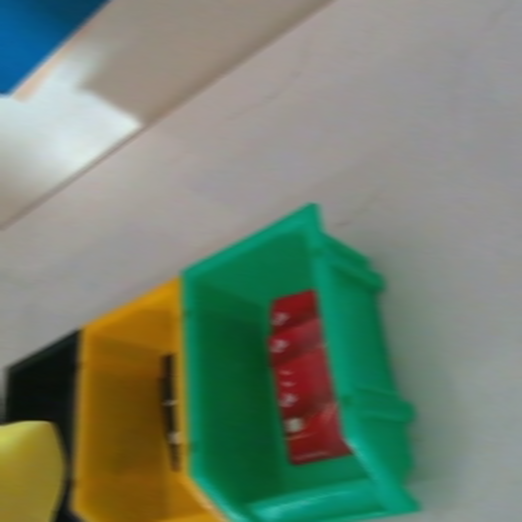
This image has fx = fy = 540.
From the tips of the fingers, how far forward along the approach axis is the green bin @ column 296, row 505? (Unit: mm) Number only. 146
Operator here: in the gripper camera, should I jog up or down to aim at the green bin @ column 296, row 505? down
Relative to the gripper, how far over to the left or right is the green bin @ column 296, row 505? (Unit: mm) left by 17
